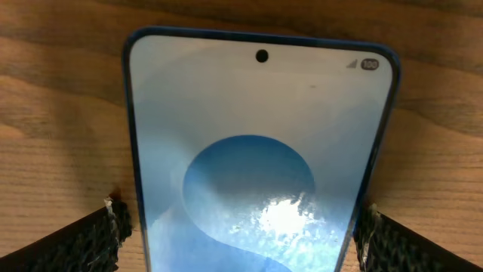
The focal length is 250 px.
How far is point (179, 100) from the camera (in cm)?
7.0
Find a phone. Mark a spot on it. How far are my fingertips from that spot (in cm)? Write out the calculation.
Where the fingertips would meet: pixel (240, 223), depth ≈ 9.5 cm
Phone: pixel (259, 109), depth ≈ 7.0 cm
Forward = object depth - fingertip depth = 7.0 - 9.5 = -2.5 cm
Right of the fingertips ≈ 0.5 cm
Down from the fingertips ≈ -4.1 cm
Total distance = √(forward² + right² + down²) = √((-2.5)² + 0.5² + (-4.1)²) = 4.8 cm
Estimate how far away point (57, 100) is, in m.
0.078
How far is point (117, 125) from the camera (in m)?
0.081
